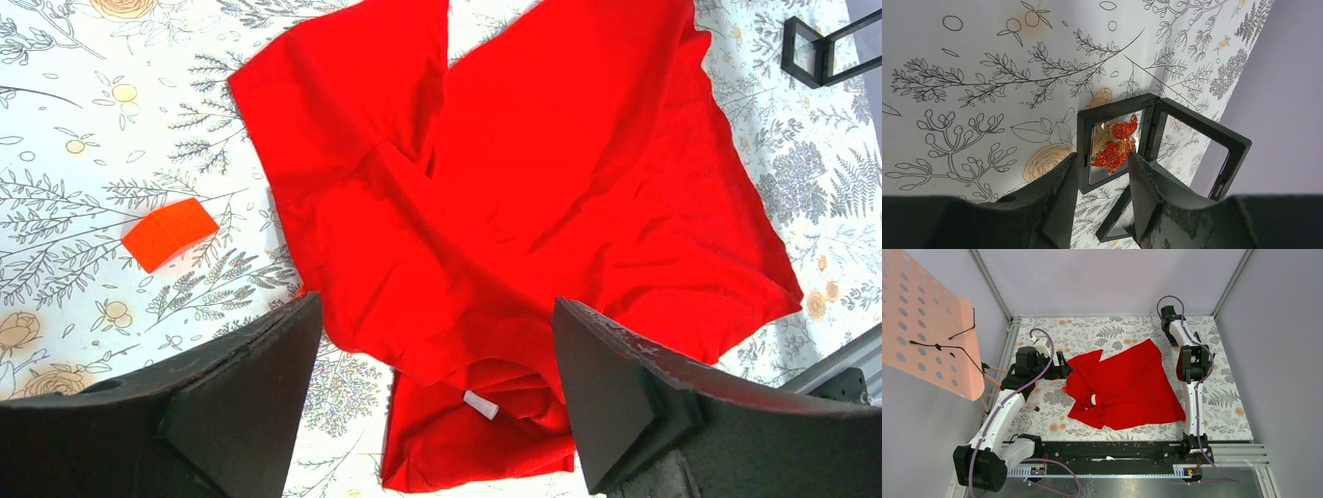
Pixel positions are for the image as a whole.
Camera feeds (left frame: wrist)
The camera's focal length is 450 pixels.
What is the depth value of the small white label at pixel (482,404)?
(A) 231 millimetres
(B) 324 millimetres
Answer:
(B) 324 millimetres
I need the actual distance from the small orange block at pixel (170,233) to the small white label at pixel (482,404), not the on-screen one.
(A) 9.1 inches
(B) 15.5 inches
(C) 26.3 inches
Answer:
(A) 9.1 inches
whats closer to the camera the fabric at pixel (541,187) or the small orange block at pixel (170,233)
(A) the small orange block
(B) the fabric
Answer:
(A) the small orange block
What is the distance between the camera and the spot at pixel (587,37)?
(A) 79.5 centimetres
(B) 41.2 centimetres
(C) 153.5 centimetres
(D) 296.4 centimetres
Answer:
(B) 41.2 centimetres
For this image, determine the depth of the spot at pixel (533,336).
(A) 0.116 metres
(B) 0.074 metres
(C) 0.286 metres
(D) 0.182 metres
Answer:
(C) 0.286 metres
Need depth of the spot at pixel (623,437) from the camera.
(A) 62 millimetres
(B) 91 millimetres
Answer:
(B) 91 millimetres
